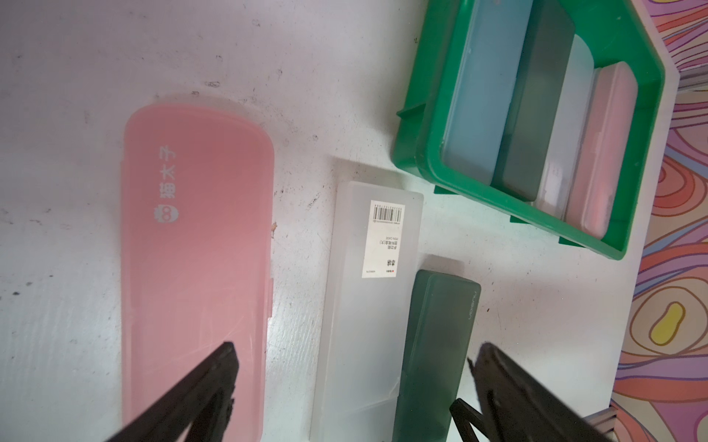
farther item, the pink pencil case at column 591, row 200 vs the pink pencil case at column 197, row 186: The pink pencil case at column 591, row 200.
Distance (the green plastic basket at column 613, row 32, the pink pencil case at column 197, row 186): 454mm.
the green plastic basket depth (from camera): 285mm.
